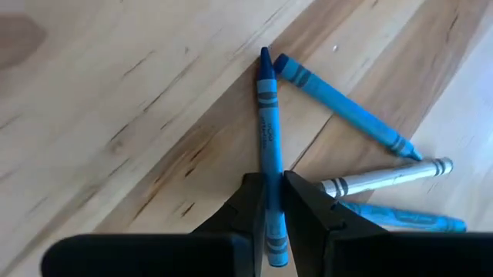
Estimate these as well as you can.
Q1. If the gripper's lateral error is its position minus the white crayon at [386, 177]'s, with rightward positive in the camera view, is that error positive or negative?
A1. negative

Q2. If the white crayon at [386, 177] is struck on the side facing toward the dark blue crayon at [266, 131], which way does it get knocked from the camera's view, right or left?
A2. right

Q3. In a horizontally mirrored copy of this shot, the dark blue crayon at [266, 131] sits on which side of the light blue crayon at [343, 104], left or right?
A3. right

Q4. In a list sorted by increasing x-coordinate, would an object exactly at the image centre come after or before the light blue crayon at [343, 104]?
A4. before

